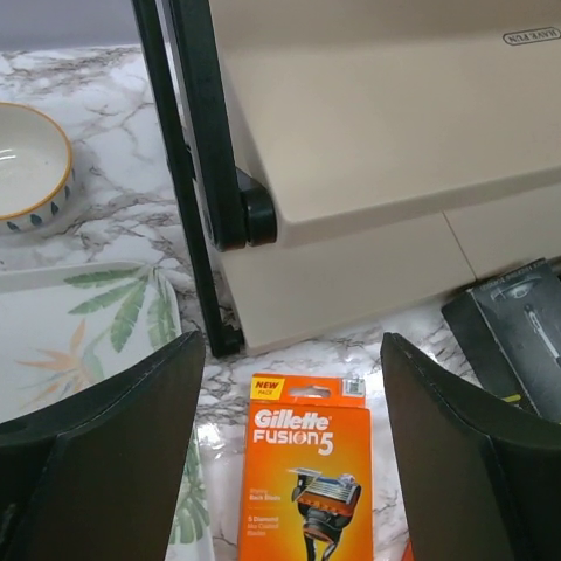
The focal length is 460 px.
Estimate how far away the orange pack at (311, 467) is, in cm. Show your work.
Physical span ≈ 9.9 cm
Edge pixels: (244, 467), (371, 467)
Span in pixels = 371 − 244 = 127 px
Distance = focal length × physical span / span in pixels = 460 × 9.9 / 127 = 35.9 cm
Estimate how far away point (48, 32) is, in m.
0.469
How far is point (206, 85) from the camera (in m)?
0.166
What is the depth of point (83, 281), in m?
0.386
